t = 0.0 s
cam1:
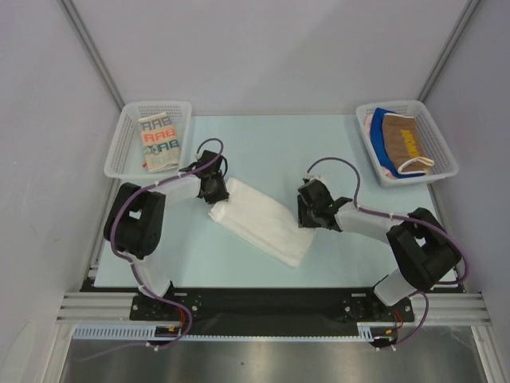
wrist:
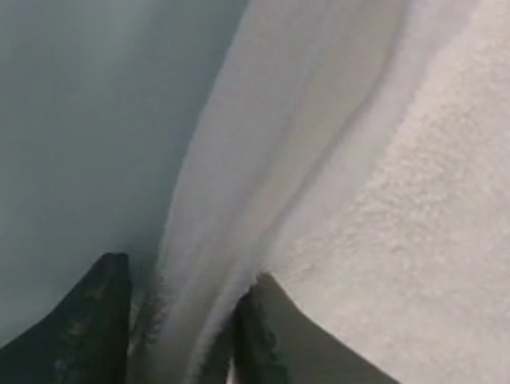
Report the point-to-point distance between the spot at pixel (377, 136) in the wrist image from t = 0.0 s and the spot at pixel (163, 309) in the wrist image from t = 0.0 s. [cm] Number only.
5
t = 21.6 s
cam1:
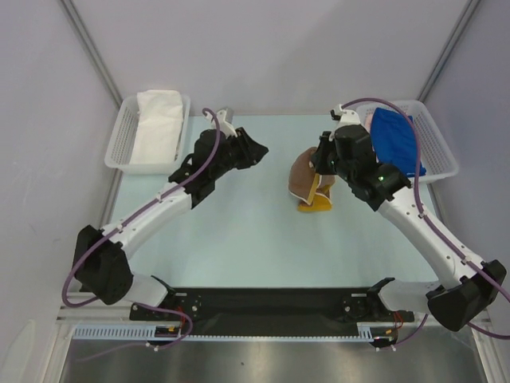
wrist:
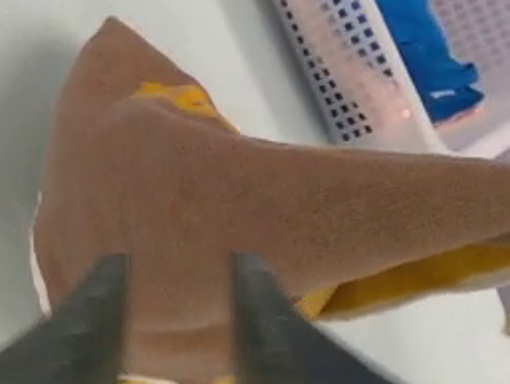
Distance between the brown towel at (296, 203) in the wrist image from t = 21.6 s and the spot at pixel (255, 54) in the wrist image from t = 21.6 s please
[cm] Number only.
37
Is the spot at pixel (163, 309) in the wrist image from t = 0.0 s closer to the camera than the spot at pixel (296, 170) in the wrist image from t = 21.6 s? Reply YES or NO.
YES.
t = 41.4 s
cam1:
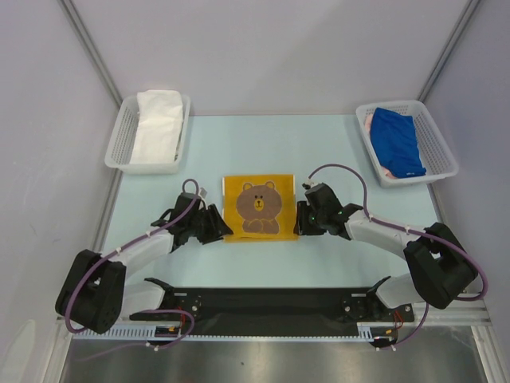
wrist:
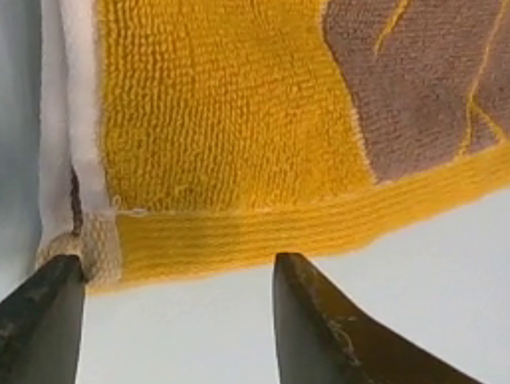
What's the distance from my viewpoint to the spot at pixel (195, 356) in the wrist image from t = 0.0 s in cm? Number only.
13
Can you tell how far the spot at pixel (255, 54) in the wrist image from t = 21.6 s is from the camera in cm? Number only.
60
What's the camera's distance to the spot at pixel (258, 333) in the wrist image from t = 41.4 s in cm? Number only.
21
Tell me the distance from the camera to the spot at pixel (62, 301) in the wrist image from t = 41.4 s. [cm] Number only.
12
